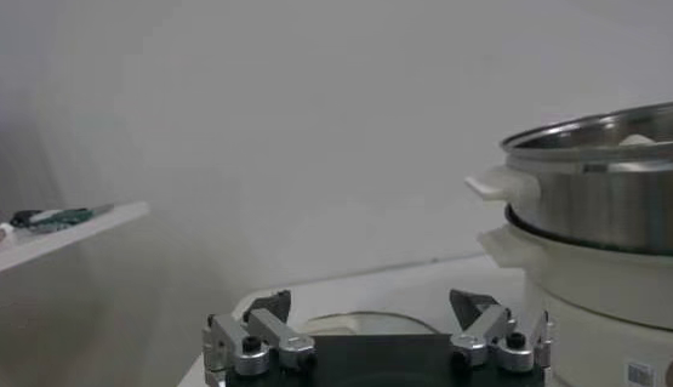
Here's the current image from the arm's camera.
* **viewer distance to pixel <355, 160>:** 27.4 inches
* **pixel <433, 259> distance from lens:** 27.9 inches
* **pixel <98, 316> depth (from camera):** 32.3 inches
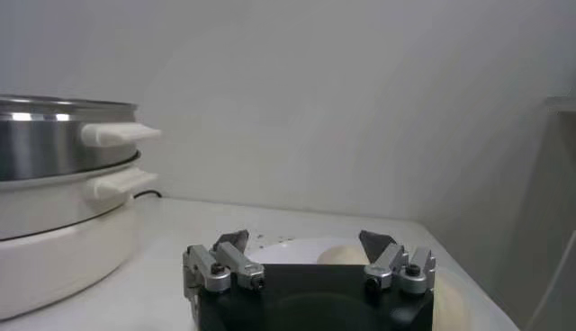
* **viewer distance to pixel <300, 84>:** 24.6 inches
* **pixel <496, 89> distance from lens:** 23.1 inches
* **pixel <220, 215> depth (from camera):** 24.5 inches
